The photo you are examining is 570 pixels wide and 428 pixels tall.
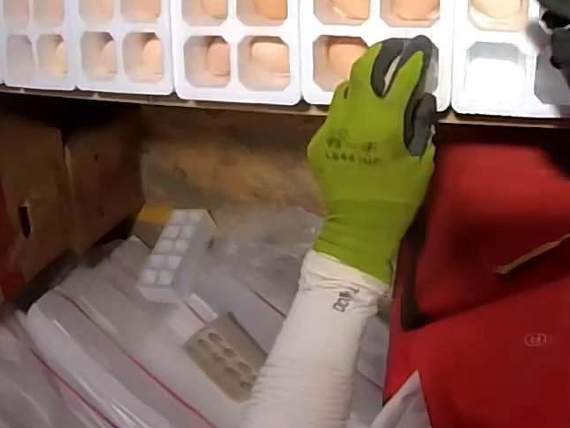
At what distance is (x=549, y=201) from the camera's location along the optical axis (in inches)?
18.29

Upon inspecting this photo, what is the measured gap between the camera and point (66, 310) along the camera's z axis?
1482mm

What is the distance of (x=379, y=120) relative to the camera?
362mm

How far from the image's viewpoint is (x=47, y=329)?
1.385 meters

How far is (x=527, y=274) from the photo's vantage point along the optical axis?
37.6cm

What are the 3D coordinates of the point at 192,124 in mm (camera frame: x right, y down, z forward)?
(-269, -248, 1547)

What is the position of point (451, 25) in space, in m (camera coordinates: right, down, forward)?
(0.127, -0.143, 0.387)

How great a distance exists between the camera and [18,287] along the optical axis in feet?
4.086

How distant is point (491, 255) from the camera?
42.4 centimetres

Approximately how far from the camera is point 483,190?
53.8 centimetres

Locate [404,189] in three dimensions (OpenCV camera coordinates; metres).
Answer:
(0.083, -0.016, 0.372)

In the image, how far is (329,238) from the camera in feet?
1.312

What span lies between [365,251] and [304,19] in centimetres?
19.3
